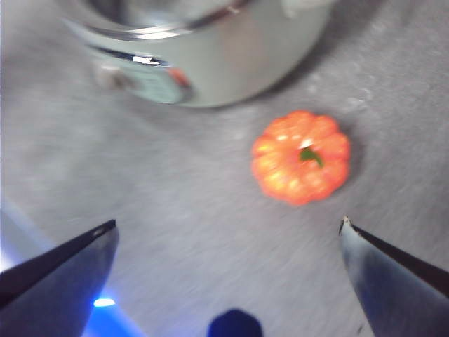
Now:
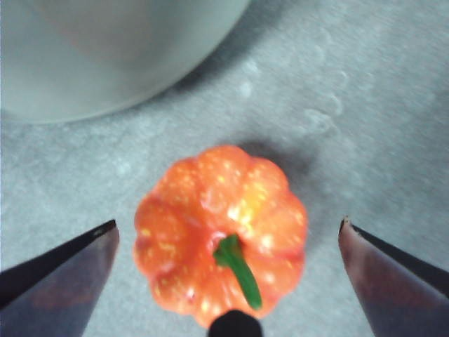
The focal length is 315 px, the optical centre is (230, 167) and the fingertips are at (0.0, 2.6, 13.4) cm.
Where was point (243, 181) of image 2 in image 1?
[312, 122]
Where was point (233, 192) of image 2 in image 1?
[306, 128]
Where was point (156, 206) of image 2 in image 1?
[266, 137]
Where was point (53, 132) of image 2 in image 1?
[198, 118]
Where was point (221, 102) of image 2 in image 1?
[296, 96]
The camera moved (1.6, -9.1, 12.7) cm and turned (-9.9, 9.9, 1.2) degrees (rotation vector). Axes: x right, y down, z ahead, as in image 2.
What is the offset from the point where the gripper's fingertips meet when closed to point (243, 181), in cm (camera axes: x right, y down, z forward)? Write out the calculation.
Same point in image 1: (312, 122)
Lens distortion: small
Corrected for the turn = (312, 122) rotated by (9.9, -9.9, -1.2) degrees = (256, 65)
Parallax in y = 65 - 181 = -116 px
Pixels from centre = 65 - 167 = -102 px
Depth = (focal length × move down - pixels from centre × move ahead) / parallax = (315 × (-9.1) - (-102) × 12.7) / (-116) = (-2866.5 - (-1295.4)) / (-116) = -1571.1 / (-116) = 13.5 cm
Right of the camera = (x - centre x) × depth / focal length = (243 - 230) × 13.5 / 315 = 0.6 cm
Down from the camera = (y - centre y) × depth / focal length = (181 - 167) × 13.5 / 315 = 0.6 cm
Offset = (right, down, depth) - fingertips = (0.6, 0.6, 13.5) - (0.0, 2.6, 13.4) = (0.6, -2.0, 0.1) cm
Would closing now pinch that exact spot? no
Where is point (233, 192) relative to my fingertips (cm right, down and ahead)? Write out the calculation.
Same point in image 1: (306, 128)
Lens distortion: small
Corrected for the turn = (306, 128) rotated by (9.9, -9.9, -1.2) degrees = (250, 72)
Parallax in y = 72 - 192 = -120 px
Pixels from centre = 72 - 167 = -95 px
Depth = (focal length × move down - pixels from centre × move ahead) / parallax = (315 × (-9.1) - (-95) × 12.7) / (-120) = (-2866.5 - (-1206.5)) / (-120) = -1660 / (-120) = 13.8 cm
Right of the camera = (x - centre x) × depth / focal length = (233 - 230) × 13.8 / 315 = 0.1 cm
Down from the camera = (y - centre y) × depth / focal length = (192 - 167) × 13.8 / 315 = 1.1 cm
Offset = (right, down, depth) - fingertips = (0.1, 1.1, 13.8) - (0.0, 2.6, 13.4) = (0.1, -1.5, 0.4) cm
Would closing now pinch that exact spot? maybe
